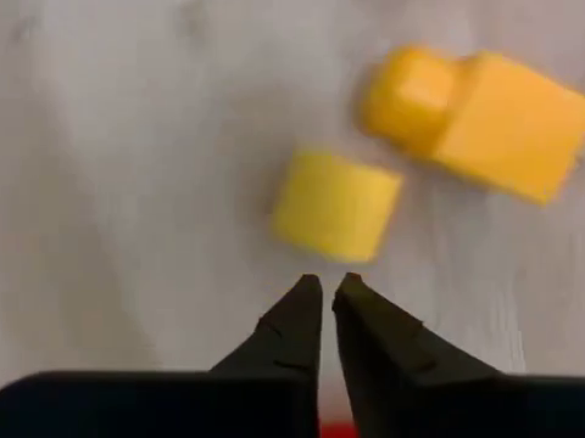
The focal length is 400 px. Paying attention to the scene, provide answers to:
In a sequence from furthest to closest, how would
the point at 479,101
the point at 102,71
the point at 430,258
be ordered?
the point at 430,258 → the point at 102,71 → the point at 479,101

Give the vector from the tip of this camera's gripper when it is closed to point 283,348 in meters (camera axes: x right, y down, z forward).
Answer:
(-0.013, 0.002, -0.044)

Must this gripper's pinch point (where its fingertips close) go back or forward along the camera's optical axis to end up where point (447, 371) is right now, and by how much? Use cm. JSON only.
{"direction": "back", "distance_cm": 5.1}

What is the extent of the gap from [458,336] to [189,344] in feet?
0.35

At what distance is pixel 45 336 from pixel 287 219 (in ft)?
0.34

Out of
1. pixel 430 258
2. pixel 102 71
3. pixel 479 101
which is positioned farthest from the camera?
pixel 430 258

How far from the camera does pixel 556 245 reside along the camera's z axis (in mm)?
150

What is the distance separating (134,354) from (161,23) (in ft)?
0.39

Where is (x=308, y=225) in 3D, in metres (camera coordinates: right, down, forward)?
(0.005, 0.002, 0.117)

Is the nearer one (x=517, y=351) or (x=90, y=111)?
(x=90, y=111)

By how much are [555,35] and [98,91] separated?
0.15 metres

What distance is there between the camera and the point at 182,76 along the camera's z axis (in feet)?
0.42

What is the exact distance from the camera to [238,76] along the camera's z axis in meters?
0.13

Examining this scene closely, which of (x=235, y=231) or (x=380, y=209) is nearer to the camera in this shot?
(x=380, y=209)

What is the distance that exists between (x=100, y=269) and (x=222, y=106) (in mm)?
73

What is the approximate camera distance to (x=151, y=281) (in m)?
0.14

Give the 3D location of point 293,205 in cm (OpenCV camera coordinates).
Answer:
(0.0, -0.4, 12.0)

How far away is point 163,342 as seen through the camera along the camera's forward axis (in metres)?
0.15

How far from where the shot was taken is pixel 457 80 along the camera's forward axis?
0.340 feet

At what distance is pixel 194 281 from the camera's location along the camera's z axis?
0.14 metres

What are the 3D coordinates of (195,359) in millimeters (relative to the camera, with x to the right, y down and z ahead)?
(-37, 54, 151)

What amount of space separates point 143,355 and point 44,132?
8.7 cm

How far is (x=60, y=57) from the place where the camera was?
0.13 metres

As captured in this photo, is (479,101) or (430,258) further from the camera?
(430,258)

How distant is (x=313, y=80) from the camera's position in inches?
5.21

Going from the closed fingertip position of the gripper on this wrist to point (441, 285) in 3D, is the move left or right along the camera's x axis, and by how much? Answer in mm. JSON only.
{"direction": "right", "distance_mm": 46}

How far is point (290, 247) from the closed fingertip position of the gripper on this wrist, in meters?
0.04
